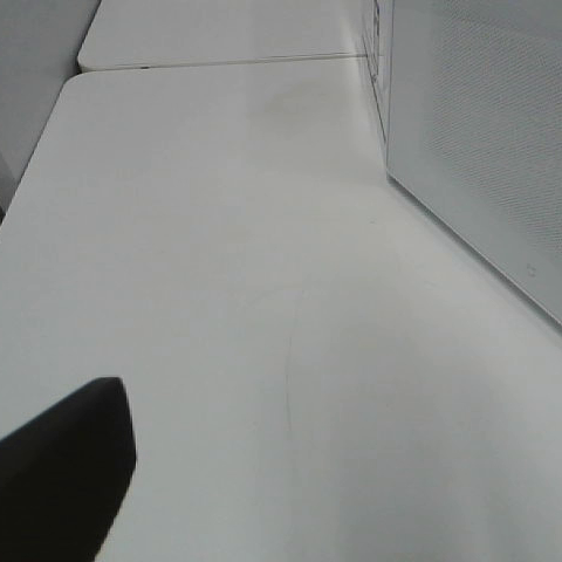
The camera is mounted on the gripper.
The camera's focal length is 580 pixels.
(1) Say whether the microwave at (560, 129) is less than 700 millimetres from the pincer tips. (Y/N)
Solution: Y
